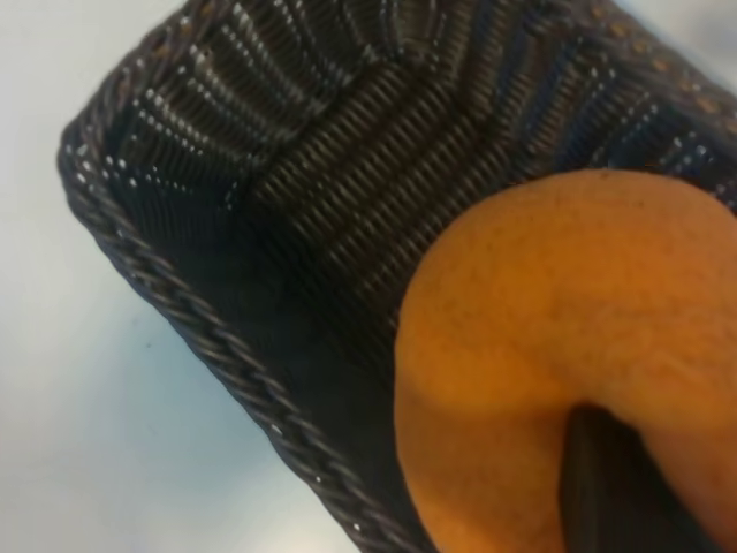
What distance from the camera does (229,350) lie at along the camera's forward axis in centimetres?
20.1

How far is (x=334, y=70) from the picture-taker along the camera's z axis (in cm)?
29.8

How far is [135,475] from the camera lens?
0.283m

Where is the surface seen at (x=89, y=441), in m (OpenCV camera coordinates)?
(-0.136, 0.086, 0.287)

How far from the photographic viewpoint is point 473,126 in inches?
12.01

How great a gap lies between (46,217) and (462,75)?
0.730 feet

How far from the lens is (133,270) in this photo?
0.672 ft

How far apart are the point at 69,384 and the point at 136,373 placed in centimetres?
3.3

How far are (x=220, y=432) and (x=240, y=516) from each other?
0.039 metres

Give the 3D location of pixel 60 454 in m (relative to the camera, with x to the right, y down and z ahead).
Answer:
(-0.149, 0.092, 0.286)

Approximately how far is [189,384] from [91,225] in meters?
0.107

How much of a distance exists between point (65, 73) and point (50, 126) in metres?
0.030

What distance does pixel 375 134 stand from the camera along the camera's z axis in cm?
30.6

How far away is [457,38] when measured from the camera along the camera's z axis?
0.288 meters

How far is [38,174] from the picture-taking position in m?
0.309

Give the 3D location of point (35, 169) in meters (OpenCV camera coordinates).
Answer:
(-0.176, -0.049, 0.311)

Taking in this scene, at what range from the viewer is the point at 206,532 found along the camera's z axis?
279mm
